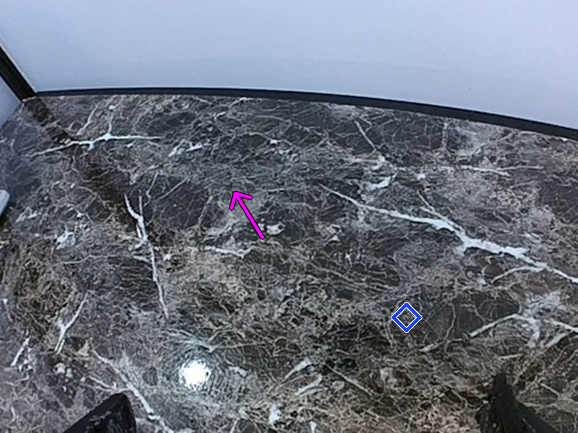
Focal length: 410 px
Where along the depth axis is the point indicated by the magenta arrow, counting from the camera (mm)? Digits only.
405
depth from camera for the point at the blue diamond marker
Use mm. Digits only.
296
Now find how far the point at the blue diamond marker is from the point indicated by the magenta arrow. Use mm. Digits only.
207
